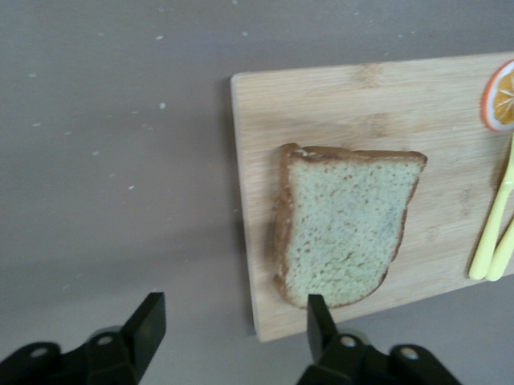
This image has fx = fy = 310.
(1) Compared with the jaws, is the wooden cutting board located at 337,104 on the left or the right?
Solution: Right
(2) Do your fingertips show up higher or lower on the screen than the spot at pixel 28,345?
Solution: Higher
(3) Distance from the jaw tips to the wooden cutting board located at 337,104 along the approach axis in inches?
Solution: 3.0 inches
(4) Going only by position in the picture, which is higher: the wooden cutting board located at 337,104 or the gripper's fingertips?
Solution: The wooden cutting board located at 337,104
